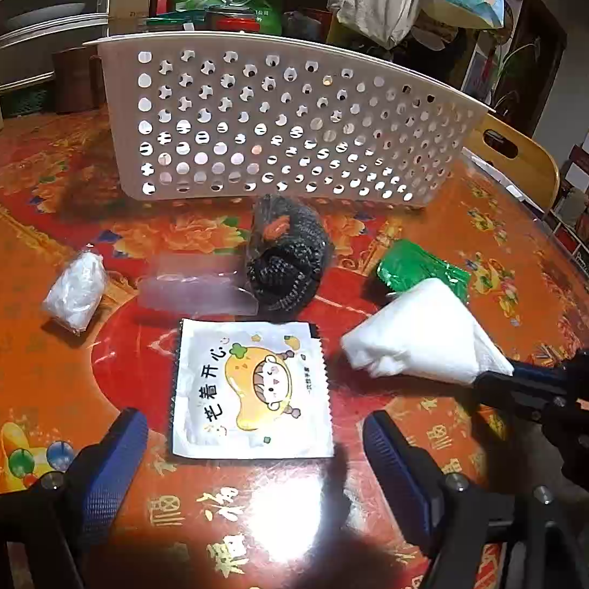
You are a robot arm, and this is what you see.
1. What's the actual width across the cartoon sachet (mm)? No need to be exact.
65 mm
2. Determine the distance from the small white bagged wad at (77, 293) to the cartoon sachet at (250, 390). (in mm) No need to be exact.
91 mm
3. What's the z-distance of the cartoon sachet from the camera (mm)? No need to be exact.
133 mm
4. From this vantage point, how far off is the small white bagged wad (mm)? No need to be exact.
139 mm
